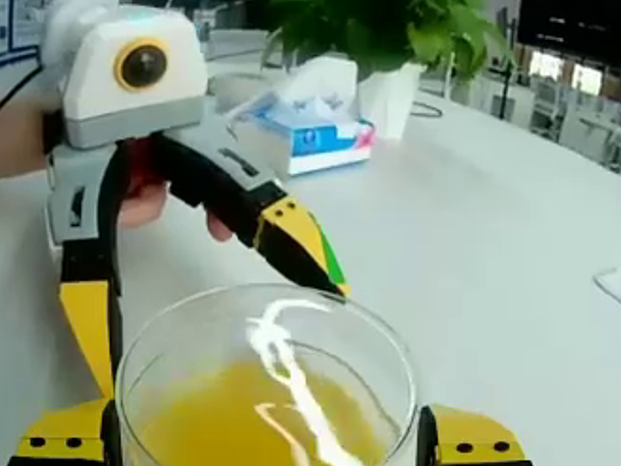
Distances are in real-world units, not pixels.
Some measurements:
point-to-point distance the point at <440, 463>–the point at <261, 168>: 15.7 cm
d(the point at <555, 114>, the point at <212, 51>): 392.1 cm
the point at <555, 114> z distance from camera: 382.8 cm
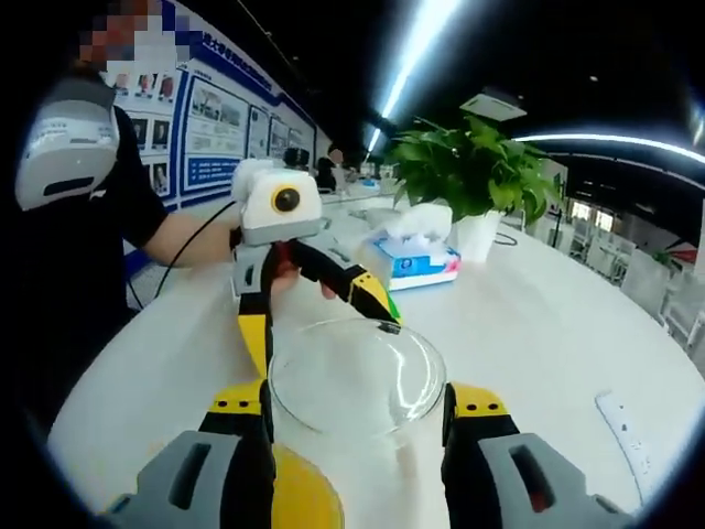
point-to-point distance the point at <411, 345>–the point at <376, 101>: 530.5 cm
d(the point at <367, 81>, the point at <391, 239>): 428.3 cm
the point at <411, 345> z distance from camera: 14.9 cm
